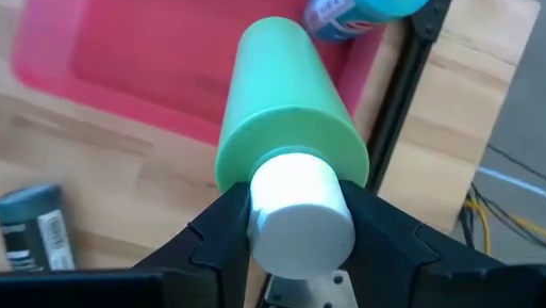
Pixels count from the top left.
### Is the green bottle located at x=290, y=138 less than 0.2 m from the camera?
Yes.

### depth of the pink tray located at x=143, y=47
Reply in plain English.
Looks like 0.305 m.

### How much farther away does the point at x=538, y=138 sit than the point at x=217, y=73? Reply in plain English.
About 1.015 m.

### Which object lies further away from the lens, the point at x=170, y=159 or the point at x=294, y=127? Reply in plain English.
the point at x=170, y=159

